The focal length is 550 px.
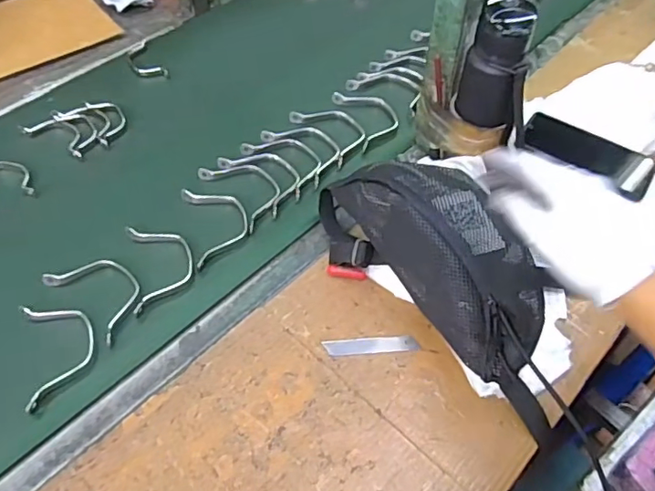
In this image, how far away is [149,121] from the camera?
2.681 ft

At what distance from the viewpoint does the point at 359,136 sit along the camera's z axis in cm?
78.5

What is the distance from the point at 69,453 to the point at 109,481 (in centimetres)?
5.0

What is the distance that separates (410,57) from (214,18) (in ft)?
1.20

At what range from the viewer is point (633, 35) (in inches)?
37.40

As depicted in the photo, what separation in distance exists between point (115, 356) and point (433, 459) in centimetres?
34.7

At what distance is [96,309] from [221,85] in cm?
43.8

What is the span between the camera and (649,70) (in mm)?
791

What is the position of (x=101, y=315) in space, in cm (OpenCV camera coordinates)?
(-25.0, 7.7, 60.5)

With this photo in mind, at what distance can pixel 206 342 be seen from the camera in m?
0.60

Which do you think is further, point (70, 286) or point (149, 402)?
point (70, 286)

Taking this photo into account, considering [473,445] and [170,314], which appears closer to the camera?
[473,445]

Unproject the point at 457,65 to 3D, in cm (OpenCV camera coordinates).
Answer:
(15.4, -21.4, 64.9)

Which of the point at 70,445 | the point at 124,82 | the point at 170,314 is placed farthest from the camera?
the point at 124,82

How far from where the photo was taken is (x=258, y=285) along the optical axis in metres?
0.65

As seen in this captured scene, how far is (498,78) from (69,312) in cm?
54.6

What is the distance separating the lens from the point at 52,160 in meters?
0.76

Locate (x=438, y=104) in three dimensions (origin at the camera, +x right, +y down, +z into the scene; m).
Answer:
(0.138, -0.176, 0.683)

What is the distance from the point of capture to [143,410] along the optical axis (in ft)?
1.83

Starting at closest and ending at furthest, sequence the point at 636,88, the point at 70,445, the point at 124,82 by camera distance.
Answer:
1. the point at 70,445
2. the point at 636,88
3. the point at 124,82

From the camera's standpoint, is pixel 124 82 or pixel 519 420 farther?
pixel 124 82

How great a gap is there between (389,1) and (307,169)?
17.88 inches

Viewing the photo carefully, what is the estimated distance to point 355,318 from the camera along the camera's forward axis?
0.62 meters
